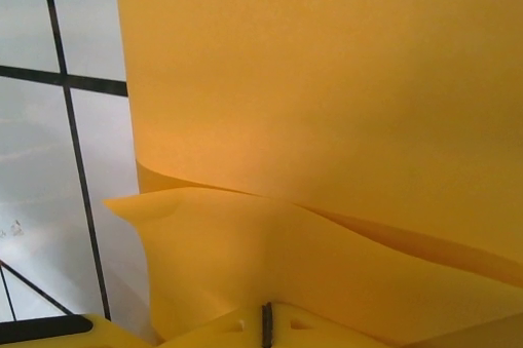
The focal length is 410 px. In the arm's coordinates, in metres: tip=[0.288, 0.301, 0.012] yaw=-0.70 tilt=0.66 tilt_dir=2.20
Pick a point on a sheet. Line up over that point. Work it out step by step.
Sheet: at (342, 63)
Spot straight below the gripper: (274, 323)
Gap right in the image ≈ 0.016 m
Gap up in the image ≈ 0.059 m
Image right, in the arm's axes = (cos(yaw), sin(yaw)) = (cos(-0.70), sin(-0.70)) = (0.765, -0.644)
Image up, in the arm's axes = (-sin(yaw), cos(yaw)) = (0.644, 0.765)
Move = gap right · image right + gap up · image up = 0.016 · (0.765, -0.644) + 0.059 · (0.644, 0.765) = (0.050, 0.035) m
New position = tip + move = (0.288, 0.301) + (0.050, 0.035) = (0.338, 0.336) m
Distance to move = √(0.050² + 0.035²) = 0.061 m
Already lined up (within 0.02 m)? 0.061 ≥ 0.02, so no
